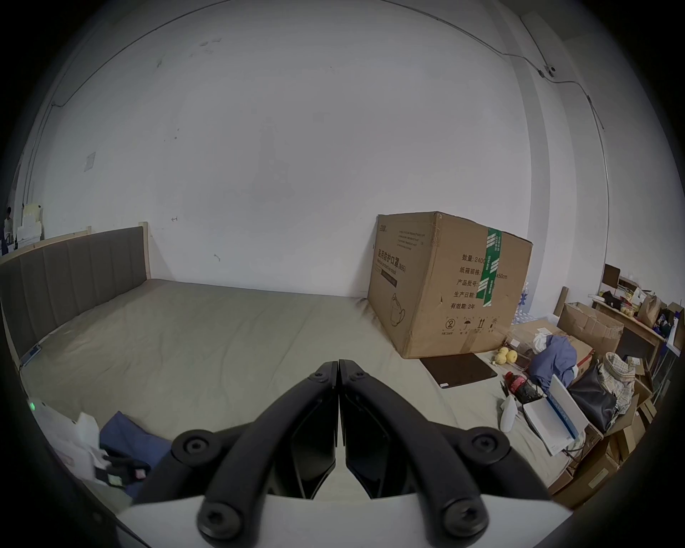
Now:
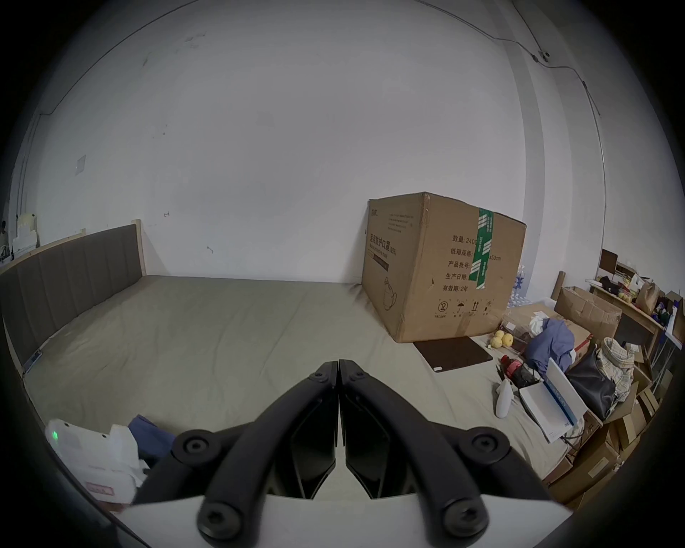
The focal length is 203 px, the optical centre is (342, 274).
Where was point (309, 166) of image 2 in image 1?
[320, 179]
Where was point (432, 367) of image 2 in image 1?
[439, 383]
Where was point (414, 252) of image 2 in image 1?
[424, 269]
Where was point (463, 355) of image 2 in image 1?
[468, 371]
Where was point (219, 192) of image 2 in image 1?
[229, 200]
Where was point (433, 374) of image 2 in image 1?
[439, 389]
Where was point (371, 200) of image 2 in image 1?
[381, 216]
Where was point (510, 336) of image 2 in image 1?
[514, 353]
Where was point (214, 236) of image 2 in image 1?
[222, 244]
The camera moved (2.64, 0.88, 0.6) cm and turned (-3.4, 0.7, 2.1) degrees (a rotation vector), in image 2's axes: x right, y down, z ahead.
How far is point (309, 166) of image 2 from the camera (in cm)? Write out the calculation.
Same point in image 1: (320, 179)
Lens distortion: too large to triangulate
Depth: about 97.9 cm
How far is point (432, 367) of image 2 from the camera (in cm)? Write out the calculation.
Same point in image 1: (439, 383)
Lens distortion: too large to triangulate
Depth: about 53.0 cm
